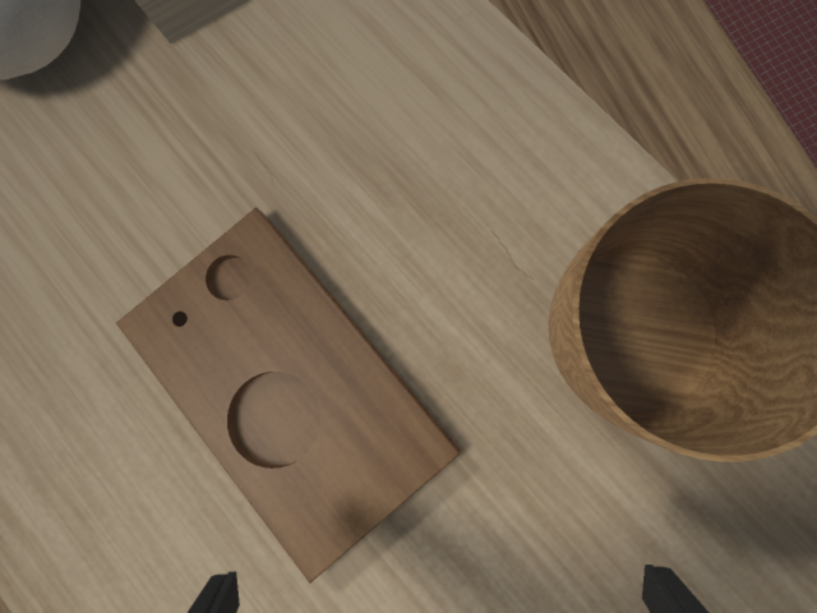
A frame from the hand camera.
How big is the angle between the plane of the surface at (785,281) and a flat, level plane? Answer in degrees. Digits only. 87
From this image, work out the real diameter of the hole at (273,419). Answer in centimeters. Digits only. 2.9
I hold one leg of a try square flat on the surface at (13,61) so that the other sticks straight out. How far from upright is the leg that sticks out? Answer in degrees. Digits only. 75
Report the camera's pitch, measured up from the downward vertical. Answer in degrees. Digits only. 8
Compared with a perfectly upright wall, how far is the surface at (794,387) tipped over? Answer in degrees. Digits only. 2
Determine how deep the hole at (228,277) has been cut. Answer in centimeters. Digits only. 0.5
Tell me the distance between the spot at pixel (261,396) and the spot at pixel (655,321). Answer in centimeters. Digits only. 12.6
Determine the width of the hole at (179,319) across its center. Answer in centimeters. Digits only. 0.5
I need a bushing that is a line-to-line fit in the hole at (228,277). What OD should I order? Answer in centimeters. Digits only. 1.5
